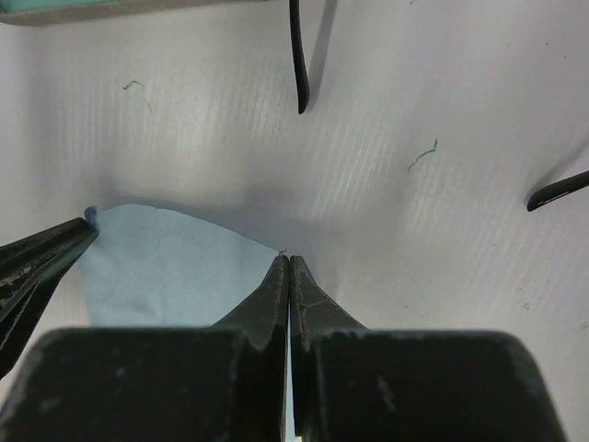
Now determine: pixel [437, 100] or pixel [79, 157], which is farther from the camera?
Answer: Pixel [79, 157]
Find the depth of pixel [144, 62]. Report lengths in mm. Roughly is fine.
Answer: 161 mm
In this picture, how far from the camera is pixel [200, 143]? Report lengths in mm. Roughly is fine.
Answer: 167 mm
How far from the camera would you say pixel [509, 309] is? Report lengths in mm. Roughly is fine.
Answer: 162 mm
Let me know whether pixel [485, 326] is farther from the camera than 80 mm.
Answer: Yes
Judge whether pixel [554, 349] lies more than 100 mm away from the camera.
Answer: Yes
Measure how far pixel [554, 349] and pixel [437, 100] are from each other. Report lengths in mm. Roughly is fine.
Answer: 126 mm
